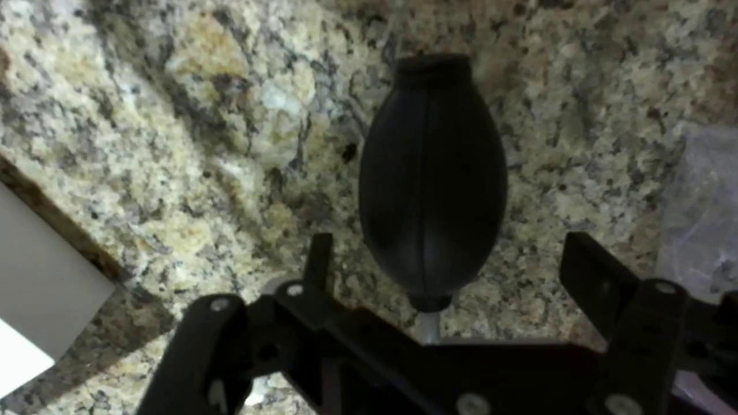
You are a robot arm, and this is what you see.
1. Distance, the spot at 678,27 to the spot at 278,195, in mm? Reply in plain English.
The spot at 678,27 and the spot at 278,195 sit about 171 mm from each other.
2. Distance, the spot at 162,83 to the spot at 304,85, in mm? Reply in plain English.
The spot at 162,83 and the spot at 304,85 sit about 51 mm from each other.
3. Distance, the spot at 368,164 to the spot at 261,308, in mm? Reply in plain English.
The spot at 368,164 and the spot at 261,308 sit about 59 mm from each other.
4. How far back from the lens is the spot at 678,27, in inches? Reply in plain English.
The spot at 678,27 is at a depth of 6.4 in.
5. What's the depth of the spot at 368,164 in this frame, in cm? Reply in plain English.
Measured from the camera, the spot at 368,164 is 14.4 cm away.
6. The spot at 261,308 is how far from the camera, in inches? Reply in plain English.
The estimated depth of the spot at 261,308 from the camera is 4.5 in.
